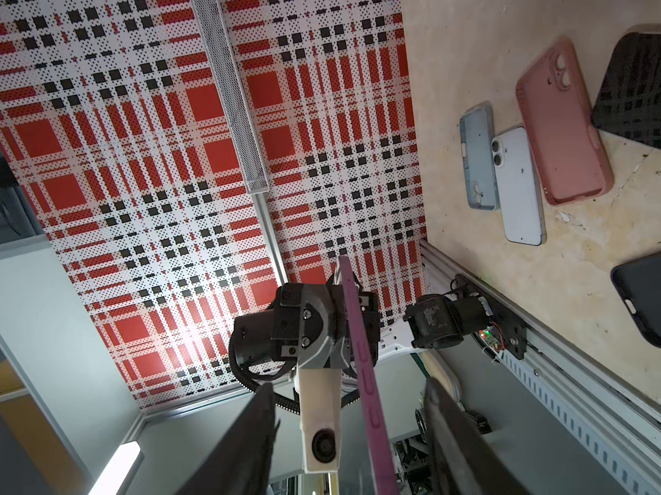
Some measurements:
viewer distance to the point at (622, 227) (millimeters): 248
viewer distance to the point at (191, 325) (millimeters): 819
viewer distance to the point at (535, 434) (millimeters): 460
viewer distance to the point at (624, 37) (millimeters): 207
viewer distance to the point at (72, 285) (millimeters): 781
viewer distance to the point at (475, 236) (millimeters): 504
